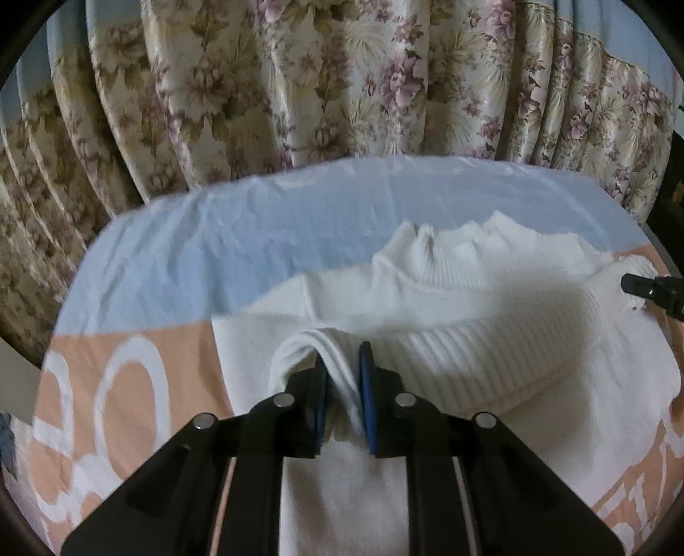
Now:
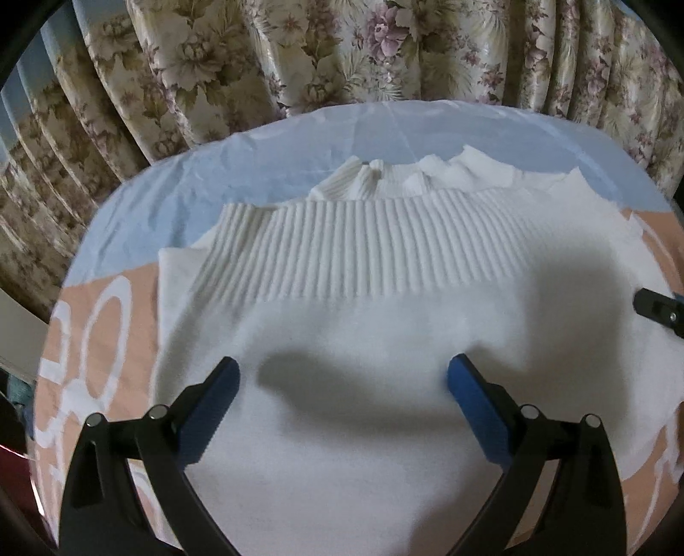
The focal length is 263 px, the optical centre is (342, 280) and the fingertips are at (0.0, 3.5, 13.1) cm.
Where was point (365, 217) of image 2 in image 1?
[437, 286]
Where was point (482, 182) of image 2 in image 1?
[515, 248]
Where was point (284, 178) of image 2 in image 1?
[333, 238]
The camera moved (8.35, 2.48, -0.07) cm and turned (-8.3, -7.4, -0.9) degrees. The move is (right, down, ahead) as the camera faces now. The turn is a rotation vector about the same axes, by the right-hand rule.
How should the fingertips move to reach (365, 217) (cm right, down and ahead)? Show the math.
Same point in image 1: (437, 286)
Lens distortion: small
With the camera's turn undone = (437, 286) rotated by (8.3, 7.4, 0.9) degrees = (479, 249)
Parallax in x = 479 − 365 = 114 px
Pixels from centre = 479 − 342 = 137 px
Depth = (focal length × move right − pixels from centre × move ahead) / parallax = (263 × 8.35 − 137 × (-0.07)) / 114 = (2196.05 − (-9.59)) / 114 = 2205.64 / 114 = 19.3 cm
Right of the camera ≈ 1.7 cm
Down from the camera ≈ -4.8 cm
Offset = (right, down, depth) − fingertips = (1.7, -4.8, 19.3) − (0.0, 3.5, 13.1) = (1.7, -8.3, 6.2) cm
If I closed now, would that point be between the fingertips? no
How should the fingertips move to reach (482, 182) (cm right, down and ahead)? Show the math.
Same point in image 1: (515, 248)
Lens distortion: too large to triangulate
Depth by eye ≈ 19.6 cm
Right of the camera ≈ 12.2 cm
Down from the camera ≈ -8.6 cm
Offset = (right, down, depth) − fingertips = (12.2, -8.6, 19.6) − (0.0, 3.5, 13.1) = (12.2, -12.1, 6.5) cm
If I closed now, would that point be between the fingertips? no
